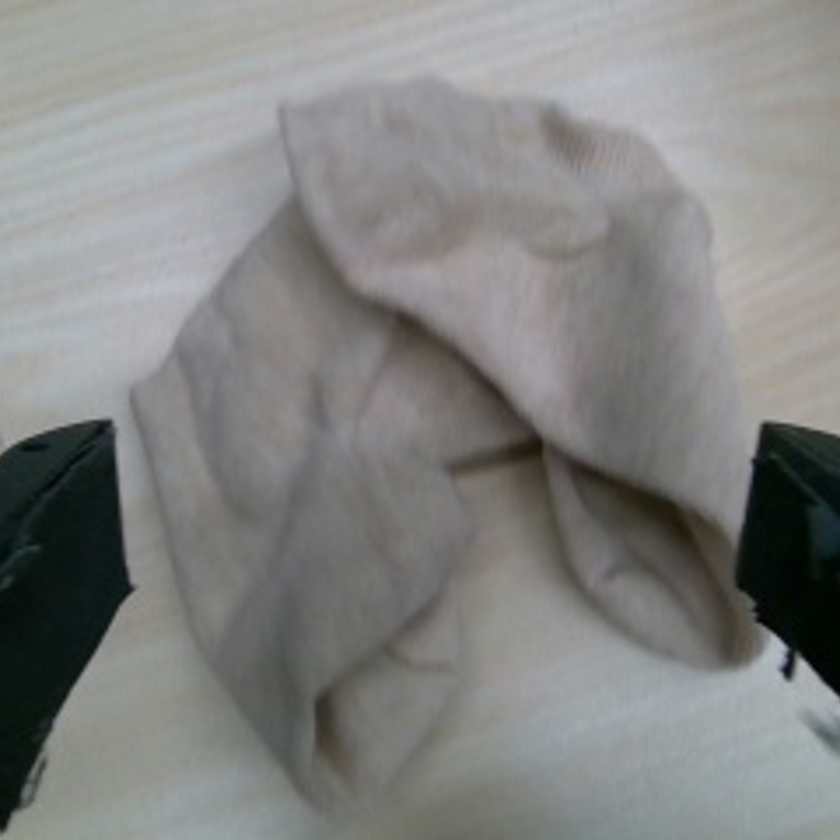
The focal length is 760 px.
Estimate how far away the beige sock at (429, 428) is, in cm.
16.9
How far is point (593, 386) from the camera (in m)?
0.168
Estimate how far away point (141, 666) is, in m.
0.167
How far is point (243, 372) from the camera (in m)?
0.176
